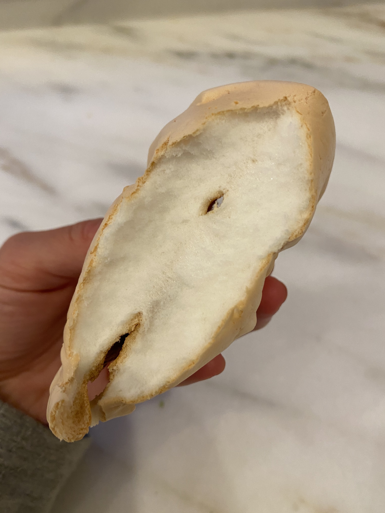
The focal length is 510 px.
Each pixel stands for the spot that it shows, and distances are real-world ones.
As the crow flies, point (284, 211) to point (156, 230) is 1.6 inches.
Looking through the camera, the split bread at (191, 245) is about 6.5 inches away.
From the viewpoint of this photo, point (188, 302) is 6.5 inches away.
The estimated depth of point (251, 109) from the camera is 6.0 inches.
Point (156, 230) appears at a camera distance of 6.5 inches.
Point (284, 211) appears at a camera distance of 6.1 inches.
